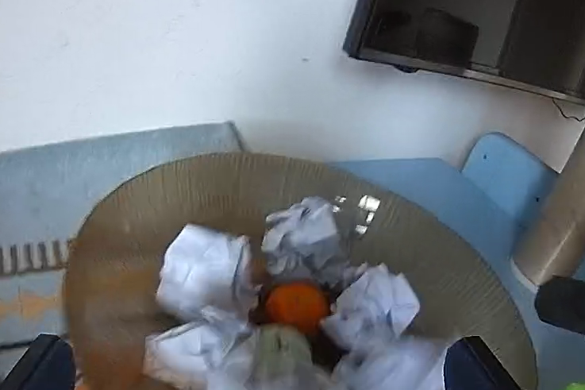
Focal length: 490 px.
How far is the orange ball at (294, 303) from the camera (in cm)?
30.8
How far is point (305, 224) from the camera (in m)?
0.320
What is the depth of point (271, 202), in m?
0.348
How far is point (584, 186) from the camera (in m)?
0.374
